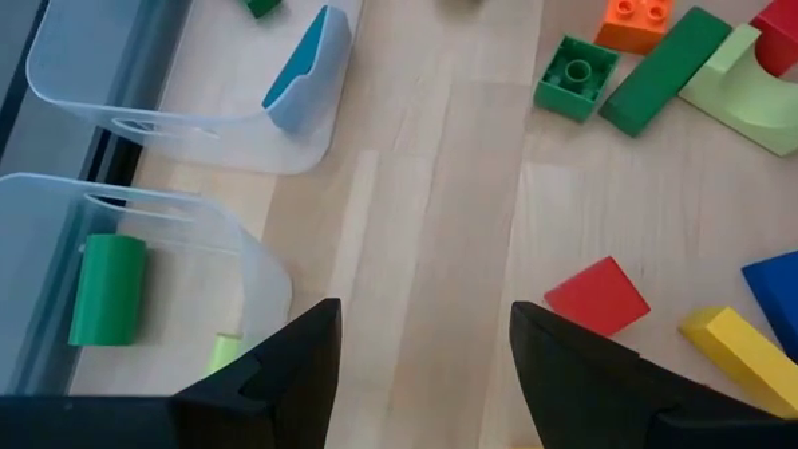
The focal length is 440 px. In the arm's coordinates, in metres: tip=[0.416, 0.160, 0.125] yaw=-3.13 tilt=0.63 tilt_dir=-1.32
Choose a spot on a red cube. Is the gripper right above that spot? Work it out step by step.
Red cube: at (596, 299)
Going straight down, the gripper lands at: (438, 342)
Offset right in the picture ≈ 0.074 m
Offset up in the picture ≈ 0.017 m
Picture right, in the arm's axes = (cos(yaw), sin(yaw)) = (cos(-3.13), sin(-3.13)) = (-1.000, -0.012)
Picture up, in the arm's axes = (-sin(yaw), cos(yaw)) = (0.012, -1.000)
Move = offset right · picture right + offset up · picture up = 0.074 · (-1.000, -0.012) + 0.017 · (0.012, -1.000) = (-0.074, -0.018) m
Target = tip + move = (0.416, 0.160) + (-0.074, -0.018) = (0.342, 0.142) m
Distance to move = √((-0.074)² + (-0.018)²) = 0.076 m
Lined up (within 0.02 m)? 0.076 ≥ 0.02, so no
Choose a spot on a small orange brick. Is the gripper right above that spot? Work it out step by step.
Small orange brick: at (635, 22)
Going straight down, the gripper lands at: (438, 342)
Offset right in the picture ≈ 0.115 m
Offset up in the picture ≈ 0.168 m
Picture right, in the arm's axes = (cos(yaw), sin(yaw)) = (cos(-3.13), sin(-3.13)) = (-1.000, -0.012)
Picture up, in the arm's axes = (-sin(yaw), cos(yaw)) = (0.012, -1.000)
Move = offset right · picture right + offset up · picture up = 0.115 · (-1.000, -0.012) + 0.168 · (0.012, -1.000) = (-0.113, -0.169) m
Target = tip + move = (0.416, 0.160) + (-0.113, -0.169) = (0.303, -0.009) m
Distance to move = √((-0.113)² + (-0.169)²) = 0.203 m
Lined up (within 0.02 m)? 0.203 ≥ 0.02, so no
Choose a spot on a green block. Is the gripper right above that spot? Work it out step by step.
Green block: at (668, 67)
Going straight down, the gripper lands at: (438, 342)
Offset right in the picture ≈ 0.130 m
Offset up in the picture ≈ 0.141 m
Picture right, in the arm's axes = (cos(yaw), sin(yaw)) = (cos(-3.13), sin(-3.13)) = (-1.000, -0.012)
Picture up, in the arm's axes = (-sin(yaw), cos(yaw)) = (0.012, -1.000)
Move = offset right · picture right + offset up · picture up = 0.130 · (-1.000, -0.012) + 0.141 · (0.012, -1.000) = (-0.128, -0.143) m
Target = tip + move = (0.416, 0.160) + (-0.128, -0.143) = (0.288, 0.017) m
Distance to move = √((-0.128)² + (-0.143)²) = 0.192 m
Lined up (within 0.02 m)? 0.192 ≥ 0.02, so no
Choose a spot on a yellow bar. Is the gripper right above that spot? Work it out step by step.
Yellow bar: at (754, 362)
Going straight down, the gripper lands at: (438, 342)
Offset right in the picture ≈ 0.138 m
Offset up in the picture ≈ -0.012 m
Picture right, in the arm's axes = (cos(yaw), sin(yaw)) = (cos(-3.13), sin(-3.13)) = (-1.000, -0.012)
Picture up, in the arm's axes = (-sin(yaw), cos(yaw)) = (0.012, -1.000)
Move = offset right · picture right + offset up · picture up = 0.138 · (-1.000, -0.012) + (-0.012) · (0.012, -1.000) = (-0.138, 0.010) m
Target = tip + move = (0.416, 0.160) + (-0.138, 0.010) = (0.278, 0.170) m
Distance to move = √((-0.138)² + 0.010²) = 0.138 m
Lined up (within 0.02 m)? 0.138 ≥ 0.02, so no
